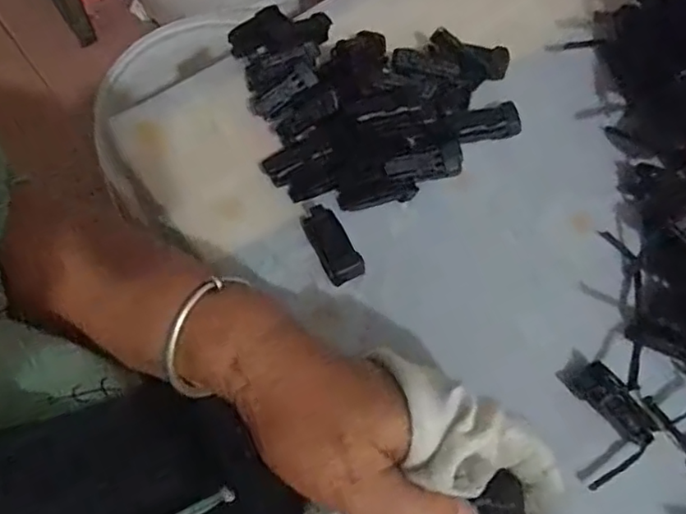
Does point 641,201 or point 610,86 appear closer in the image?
point 641,201

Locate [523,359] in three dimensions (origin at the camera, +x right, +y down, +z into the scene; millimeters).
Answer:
(102, 58, 343)

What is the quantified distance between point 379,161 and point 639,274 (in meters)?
0.171

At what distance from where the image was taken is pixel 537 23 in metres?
0.448

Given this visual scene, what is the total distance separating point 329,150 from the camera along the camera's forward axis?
0.377 metres

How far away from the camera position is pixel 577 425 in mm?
330

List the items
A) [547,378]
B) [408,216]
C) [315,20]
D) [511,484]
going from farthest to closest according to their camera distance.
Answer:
1. [315,20]
2. [408,216]
3. [547,378]
4. [511,484]

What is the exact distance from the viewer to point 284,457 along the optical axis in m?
0.228

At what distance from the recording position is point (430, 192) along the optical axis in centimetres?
38.4

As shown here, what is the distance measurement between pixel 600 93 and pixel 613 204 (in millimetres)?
88

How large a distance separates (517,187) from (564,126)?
6.1 cm

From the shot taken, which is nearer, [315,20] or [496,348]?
[496,348]

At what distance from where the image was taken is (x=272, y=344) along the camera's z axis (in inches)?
9.66

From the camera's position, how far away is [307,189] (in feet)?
1.232

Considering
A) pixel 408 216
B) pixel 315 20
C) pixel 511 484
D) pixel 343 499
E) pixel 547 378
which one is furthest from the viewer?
pixel 315 20

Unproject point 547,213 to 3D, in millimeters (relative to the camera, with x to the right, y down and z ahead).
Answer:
(130, -28, 384)

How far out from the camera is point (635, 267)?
1.205 ft

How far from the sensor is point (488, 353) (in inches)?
13.53

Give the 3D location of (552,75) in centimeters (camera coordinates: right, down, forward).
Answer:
(14.9, -12.9, 42.6)

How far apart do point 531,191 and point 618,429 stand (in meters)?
0.151

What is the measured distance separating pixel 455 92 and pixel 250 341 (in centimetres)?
24.4

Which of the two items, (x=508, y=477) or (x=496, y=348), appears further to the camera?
(x=496, y=348)

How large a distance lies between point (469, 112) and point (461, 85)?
0.020 meters
